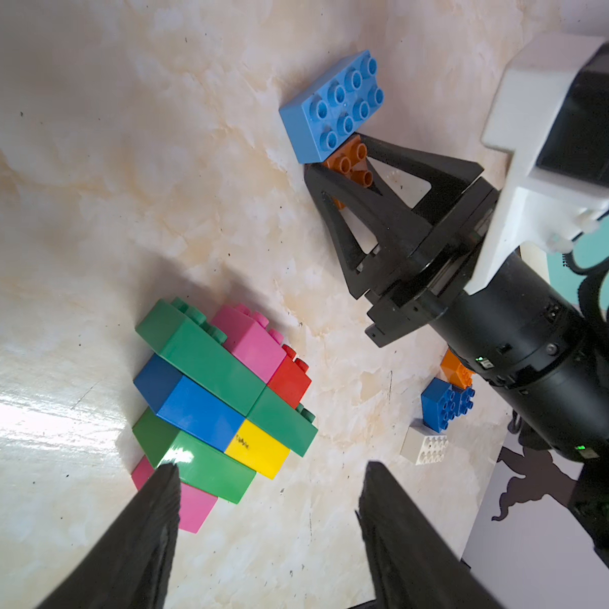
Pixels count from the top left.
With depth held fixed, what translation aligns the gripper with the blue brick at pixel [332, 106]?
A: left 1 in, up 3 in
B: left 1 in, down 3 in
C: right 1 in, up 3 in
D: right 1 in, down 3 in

C

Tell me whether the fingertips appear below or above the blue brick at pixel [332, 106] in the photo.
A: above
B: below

B

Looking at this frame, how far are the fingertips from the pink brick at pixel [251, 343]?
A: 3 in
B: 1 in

A

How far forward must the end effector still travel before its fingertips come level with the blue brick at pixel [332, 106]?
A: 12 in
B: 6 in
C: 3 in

B

